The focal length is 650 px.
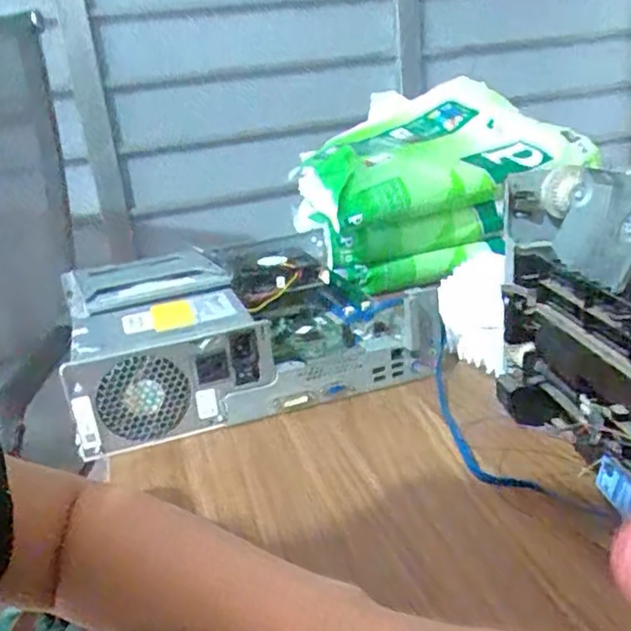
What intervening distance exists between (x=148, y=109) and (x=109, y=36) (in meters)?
0.164

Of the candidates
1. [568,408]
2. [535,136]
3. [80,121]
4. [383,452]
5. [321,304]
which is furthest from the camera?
[80,121]

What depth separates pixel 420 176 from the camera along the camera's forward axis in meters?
0.816

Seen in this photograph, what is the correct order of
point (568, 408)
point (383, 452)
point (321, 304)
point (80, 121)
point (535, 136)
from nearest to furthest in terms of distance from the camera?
point (568, 408) → point (383, 452) → point (321, 304) → point (535, 136) → point (80, 121)

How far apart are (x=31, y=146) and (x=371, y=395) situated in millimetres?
756

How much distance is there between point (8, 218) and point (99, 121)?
42.8 centimetres

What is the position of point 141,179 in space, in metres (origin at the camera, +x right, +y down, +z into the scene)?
(-0.427, -0.333, 1.596)

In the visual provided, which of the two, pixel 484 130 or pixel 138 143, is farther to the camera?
pixel 138 143

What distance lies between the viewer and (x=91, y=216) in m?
1.596

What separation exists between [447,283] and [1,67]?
753 mm

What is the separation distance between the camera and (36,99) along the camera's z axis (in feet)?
3.308

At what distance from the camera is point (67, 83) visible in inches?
55.88

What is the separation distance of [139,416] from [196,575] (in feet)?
0.824

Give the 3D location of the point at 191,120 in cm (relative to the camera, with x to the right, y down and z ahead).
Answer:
(-28.3, -44.6, 148.8)

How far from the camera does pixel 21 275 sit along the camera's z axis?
1.180 metres

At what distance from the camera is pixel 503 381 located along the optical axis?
52.3 cm

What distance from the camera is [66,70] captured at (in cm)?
140.9

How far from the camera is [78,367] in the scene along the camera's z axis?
1.690 ft

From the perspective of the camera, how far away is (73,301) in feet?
2.539

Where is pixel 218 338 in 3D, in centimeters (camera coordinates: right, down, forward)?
(-8.0, 1.9, 53.9)

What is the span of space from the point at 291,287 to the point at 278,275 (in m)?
0.020

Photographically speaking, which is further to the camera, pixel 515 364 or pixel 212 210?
pixel 212 210
